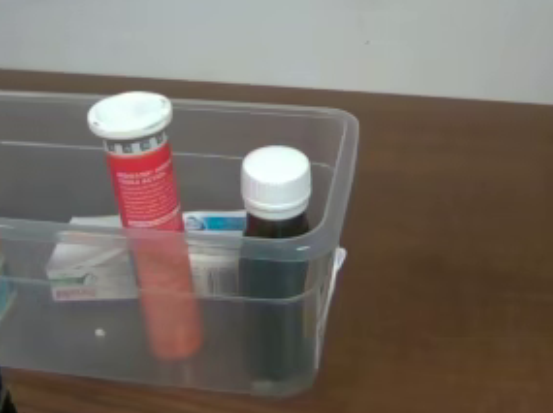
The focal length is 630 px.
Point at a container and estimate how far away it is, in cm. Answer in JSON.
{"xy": [12, 146], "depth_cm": 40.0}
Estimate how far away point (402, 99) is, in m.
0.62
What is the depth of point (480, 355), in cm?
33.1
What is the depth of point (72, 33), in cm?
67.5
